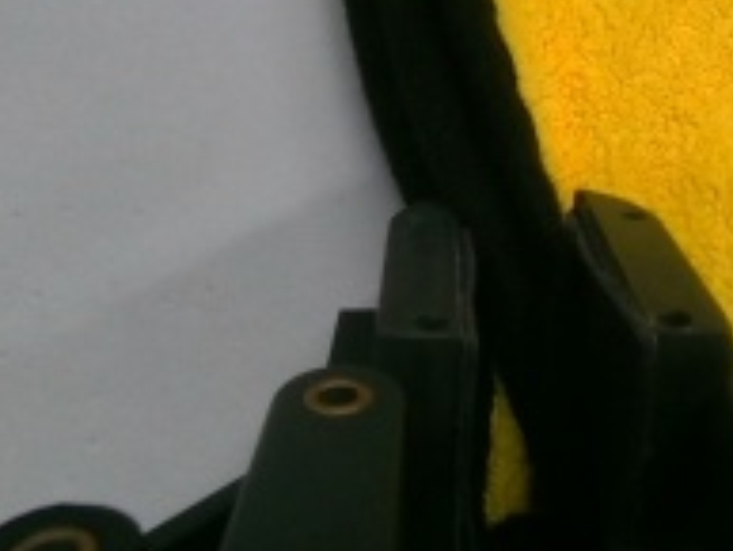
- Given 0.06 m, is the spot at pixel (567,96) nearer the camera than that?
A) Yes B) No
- B
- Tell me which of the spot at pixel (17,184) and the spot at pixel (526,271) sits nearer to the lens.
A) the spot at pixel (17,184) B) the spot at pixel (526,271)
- B
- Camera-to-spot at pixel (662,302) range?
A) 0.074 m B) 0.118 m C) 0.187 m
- A
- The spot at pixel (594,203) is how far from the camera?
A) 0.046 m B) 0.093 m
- B
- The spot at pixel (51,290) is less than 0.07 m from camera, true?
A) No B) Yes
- A
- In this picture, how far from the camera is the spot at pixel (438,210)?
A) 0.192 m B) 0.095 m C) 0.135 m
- B
